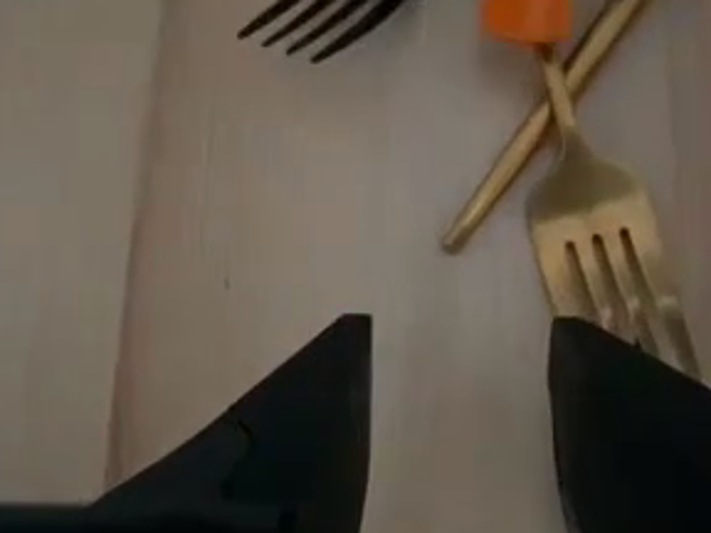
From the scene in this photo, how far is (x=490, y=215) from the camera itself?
7.10 inches

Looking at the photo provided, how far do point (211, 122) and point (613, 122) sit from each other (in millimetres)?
95

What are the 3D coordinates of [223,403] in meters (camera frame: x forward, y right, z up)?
(0.181, -0.029, -0.030)

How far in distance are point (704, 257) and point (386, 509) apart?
89 mm

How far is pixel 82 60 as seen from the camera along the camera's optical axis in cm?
20.0

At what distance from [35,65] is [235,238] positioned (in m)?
0.07

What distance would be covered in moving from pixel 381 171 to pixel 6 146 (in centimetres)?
9.3

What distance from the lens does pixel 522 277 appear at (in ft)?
0.58

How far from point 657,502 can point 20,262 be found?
0.16 metres

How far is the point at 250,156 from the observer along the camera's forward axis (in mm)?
190

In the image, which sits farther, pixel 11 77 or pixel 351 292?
pixel 11 77

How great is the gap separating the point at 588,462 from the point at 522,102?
0.368 feet

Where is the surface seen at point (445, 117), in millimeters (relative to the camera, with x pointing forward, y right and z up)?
(185, 21, 35)

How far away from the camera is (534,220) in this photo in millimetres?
176

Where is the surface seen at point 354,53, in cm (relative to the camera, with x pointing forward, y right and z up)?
(19.1, 0.0, 5.2)

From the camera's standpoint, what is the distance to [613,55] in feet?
0.60

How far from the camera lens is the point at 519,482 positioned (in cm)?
17.0

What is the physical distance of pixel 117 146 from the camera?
0.20 meters

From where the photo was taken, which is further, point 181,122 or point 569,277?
point 181,122

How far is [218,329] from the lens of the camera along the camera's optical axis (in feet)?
0.60
